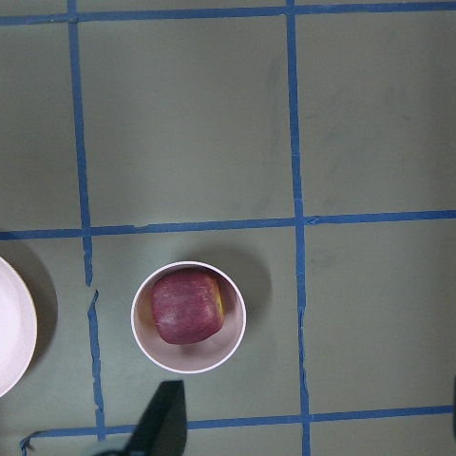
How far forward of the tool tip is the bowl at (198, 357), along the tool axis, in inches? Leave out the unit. 12.2
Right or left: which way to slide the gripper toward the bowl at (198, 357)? left
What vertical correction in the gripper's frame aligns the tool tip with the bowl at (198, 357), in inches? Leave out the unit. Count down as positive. 4.5
